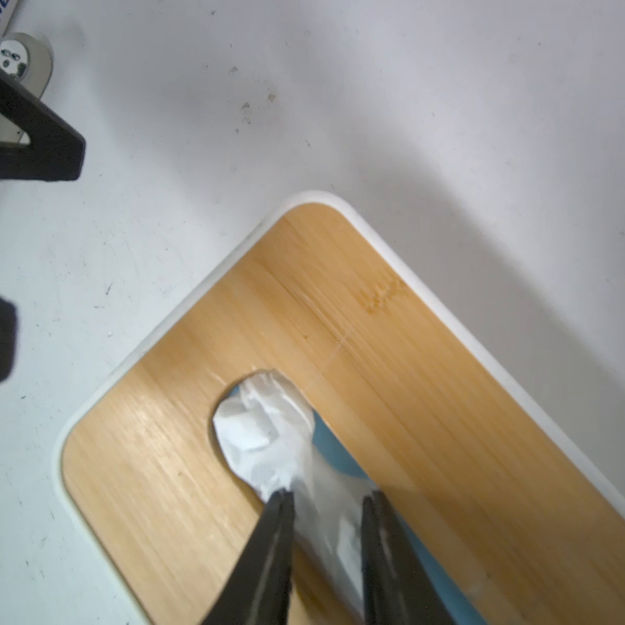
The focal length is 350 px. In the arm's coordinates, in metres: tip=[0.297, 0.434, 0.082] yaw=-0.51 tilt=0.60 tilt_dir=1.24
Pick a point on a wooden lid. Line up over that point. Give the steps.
Wooden lid: at (386, 347)
Going straight down, the gripper lands at: (321, 510)
Offset right in the picture ≈ 0.018 m
Offset up in the picture ≈ 0.041 m
Picture right, in the arm's axes = (cos(yaw), sin(yaw)) = (cos(-0.51), sin(-0.51)) = (0.873, -0.488)
Picture up, in the arm's axes = (-sin(yaw), cos(yaw)) = (0.488, 0.873)
Move = offset right · picture right + offset up · picture up = 0.018 · (0.873, -0.488) + 0.041 · (0.488, 0.873) = (0.036, 0.027) m
Goal = tip + move = (0.297, 0.434) + (0.036, 0.027) = (0.333, 0.461) m
Distance to move = √(0.036² + 0.027²) = 0.045 m
Lined up before the move (within 0.02 m)? 0.045 ≥ 0.02, so no
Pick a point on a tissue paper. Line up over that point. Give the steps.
Tissue paper: at (266, 427)
Going straight down, the gripper lands at: (321, 510)
Offset right in the picture ≈ -0.014 m
Offset up in the picture ≈ 0.021 m
Picture right, in the arm's axes = (cos(yaw), sin(yaw)) = (cos(-0.51), sin(-0.51)) = (0.873, -0.488)
Picture up, in the arm's axes = (-sin(yaw), cos(yaw)) = (0.488, 0.873)
Move = offset right · picture right + offset up · picture up = -0.014 · (0.873, -0.488) + 0.021 · (0.488, 0.873) = (-0.002, 0.025) m
Goal = tip + move = (0.297, 0.434) + (-0.002, 0.025) = (0.295, 0.459) m
Distance to move = √((-0.002)² + 0.025²) = 0.025 m
Lined up before the move (within 0.02 m)? 0.025 ≥ 0.02, so no
